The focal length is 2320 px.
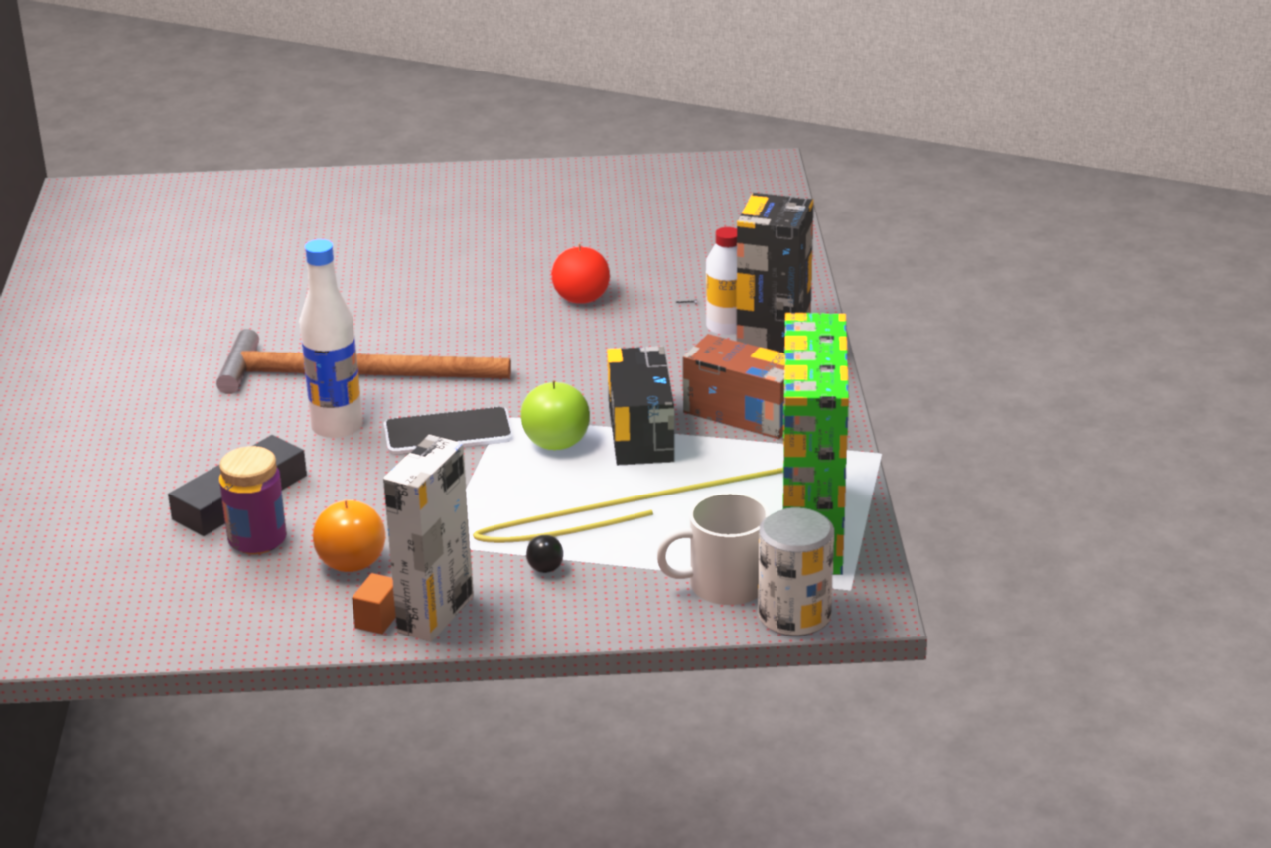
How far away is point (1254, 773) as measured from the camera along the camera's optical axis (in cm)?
307.6

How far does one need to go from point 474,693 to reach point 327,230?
2.232 ft

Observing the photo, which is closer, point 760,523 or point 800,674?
point 760,523

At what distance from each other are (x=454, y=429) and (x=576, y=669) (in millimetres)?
436

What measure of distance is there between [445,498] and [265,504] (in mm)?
247

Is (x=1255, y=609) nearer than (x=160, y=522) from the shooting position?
No

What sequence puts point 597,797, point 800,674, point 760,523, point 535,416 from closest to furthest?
point 760,523 < point 535,416 < point 597,797 < point 800,674

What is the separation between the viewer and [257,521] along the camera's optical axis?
242.9 cm

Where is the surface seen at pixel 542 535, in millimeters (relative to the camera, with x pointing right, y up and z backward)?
(-96, -116, -2407)

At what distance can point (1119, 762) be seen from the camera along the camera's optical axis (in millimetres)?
3099

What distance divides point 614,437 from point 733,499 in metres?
0.25

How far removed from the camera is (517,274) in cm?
297.5

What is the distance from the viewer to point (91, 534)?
8.182 feet

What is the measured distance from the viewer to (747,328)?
8.974 feet

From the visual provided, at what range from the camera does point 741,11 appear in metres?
4.77

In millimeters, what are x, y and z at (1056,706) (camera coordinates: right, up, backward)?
(580, -390, -3201)

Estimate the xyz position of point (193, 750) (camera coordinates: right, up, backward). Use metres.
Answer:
(-0.602, -0.444, -3.157)

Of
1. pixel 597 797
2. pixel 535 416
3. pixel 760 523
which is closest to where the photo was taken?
pixel 760 523

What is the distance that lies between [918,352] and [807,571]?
5.919 ft

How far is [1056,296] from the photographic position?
4.18m

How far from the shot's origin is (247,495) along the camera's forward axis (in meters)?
2.41

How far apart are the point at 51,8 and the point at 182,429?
3.08m
